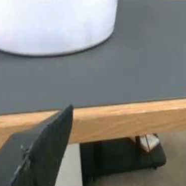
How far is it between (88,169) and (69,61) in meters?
0.966

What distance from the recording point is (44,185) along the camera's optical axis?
106mm

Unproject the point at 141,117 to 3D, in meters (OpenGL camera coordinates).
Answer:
(0.049, -0.018, -0.244)

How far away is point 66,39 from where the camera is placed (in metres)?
0.326

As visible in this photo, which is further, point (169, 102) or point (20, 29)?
point (20, 29)

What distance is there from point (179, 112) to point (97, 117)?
0.085 meters

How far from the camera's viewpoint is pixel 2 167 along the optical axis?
0.302 feet

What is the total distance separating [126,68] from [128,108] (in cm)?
7.1

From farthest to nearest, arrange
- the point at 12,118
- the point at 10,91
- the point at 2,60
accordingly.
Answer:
the point at 2,60 > the point at 10,91 > the point at 12,118

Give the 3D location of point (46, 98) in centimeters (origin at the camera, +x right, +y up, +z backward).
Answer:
(-4.5, -0.5, -26.4)

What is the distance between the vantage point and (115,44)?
36.8cm

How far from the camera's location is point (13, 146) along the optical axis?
3.98 inches

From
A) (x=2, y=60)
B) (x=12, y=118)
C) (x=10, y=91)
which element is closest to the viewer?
(x=12, y=118)

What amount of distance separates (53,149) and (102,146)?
126.1 centimetres

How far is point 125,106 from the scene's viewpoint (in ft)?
0.818

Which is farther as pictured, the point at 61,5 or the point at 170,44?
the point at 170,44

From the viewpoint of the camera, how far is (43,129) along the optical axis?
10.9 cm

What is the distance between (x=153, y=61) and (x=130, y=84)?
0.062m

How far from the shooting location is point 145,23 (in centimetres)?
44.0

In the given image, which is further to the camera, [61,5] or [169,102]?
[61,5]

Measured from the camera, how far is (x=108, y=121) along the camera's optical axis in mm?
244

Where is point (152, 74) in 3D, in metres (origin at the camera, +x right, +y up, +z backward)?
(0.073, 0.017, -0.295)
